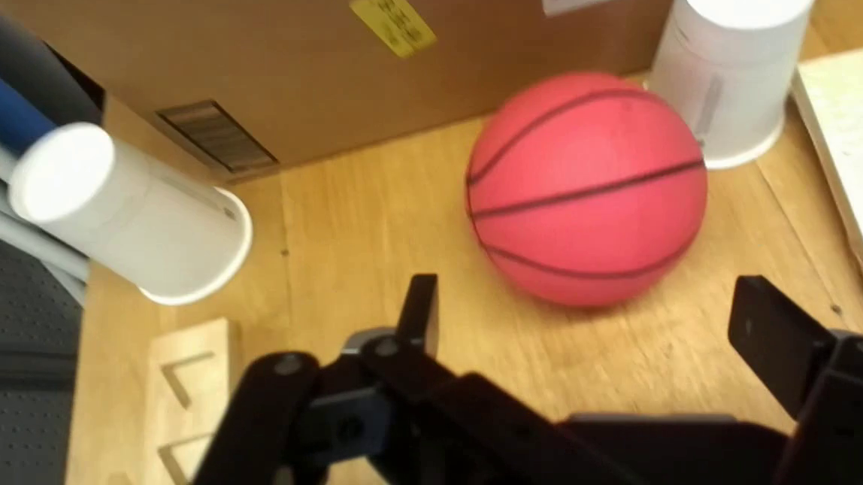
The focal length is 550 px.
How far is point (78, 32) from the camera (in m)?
0.267
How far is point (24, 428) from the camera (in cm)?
89.2
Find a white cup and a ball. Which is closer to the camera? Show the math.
White cup: at (725, 71), depth ≈ 28.4 cm
Ball: at (586, 192), depth ≈ 23.1 cm
Depths: 23.1 < 28.4
Closer: ball
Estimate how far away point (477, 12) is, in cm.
30.1
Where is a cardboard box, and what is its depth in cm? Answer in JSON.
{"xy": [301, 79], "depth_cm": 32.1}
